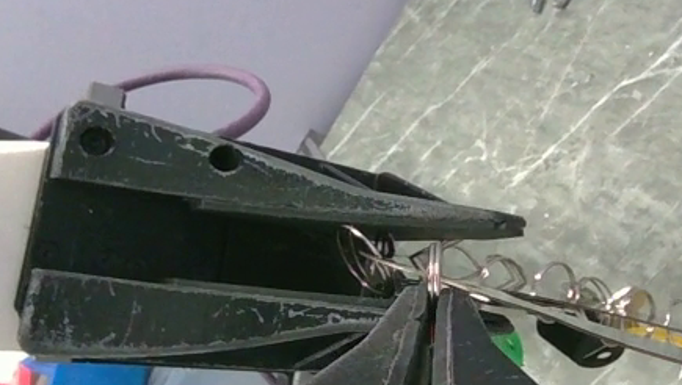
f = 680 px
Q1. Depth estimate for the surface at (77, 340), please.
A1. 18.4 centimeters

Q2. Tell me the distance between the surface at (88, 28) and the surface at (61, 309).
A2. 54.9 centimeters

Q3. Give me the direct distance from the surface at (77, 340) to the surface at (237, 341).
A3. 3.9 centimeters

